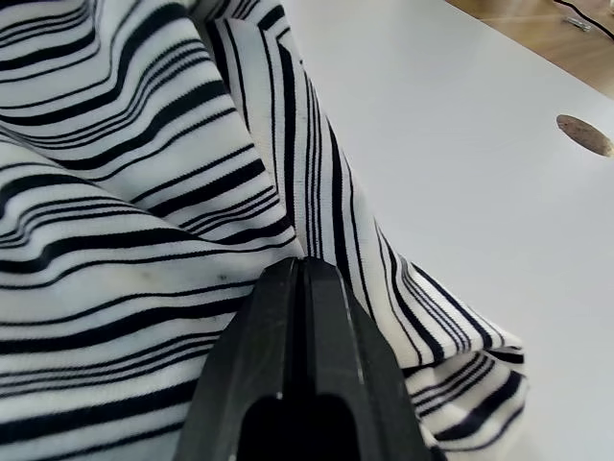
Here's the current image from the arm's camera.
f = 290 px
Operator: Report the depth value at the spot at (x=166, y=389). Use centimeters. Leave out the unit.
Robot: 7.3
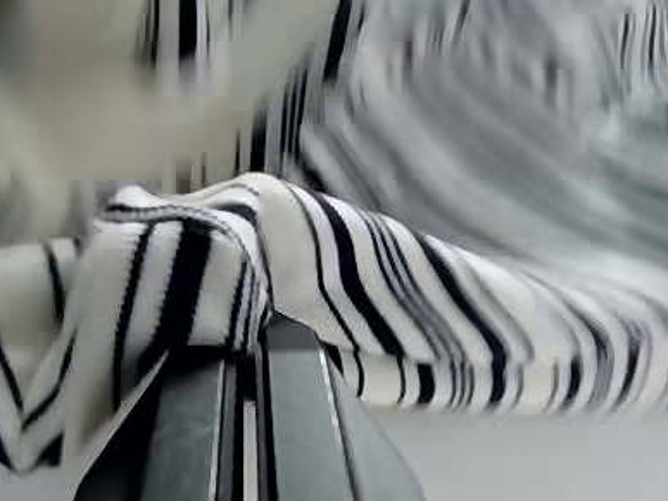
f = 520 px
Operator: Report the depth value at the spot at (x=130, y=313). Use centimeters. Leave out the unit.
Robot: 7.6
